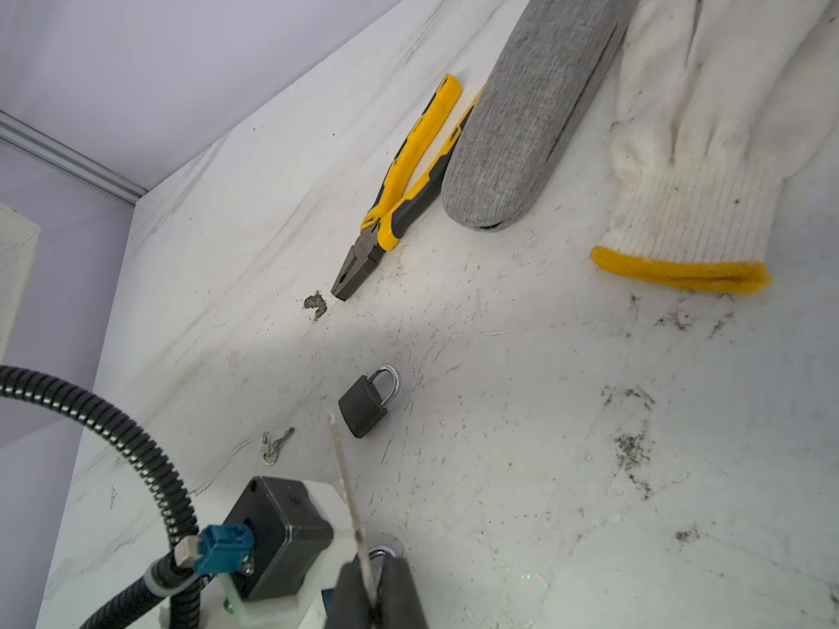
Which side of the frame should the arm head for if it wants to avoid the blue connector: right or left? right
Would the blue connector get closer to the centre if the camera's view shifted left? yes
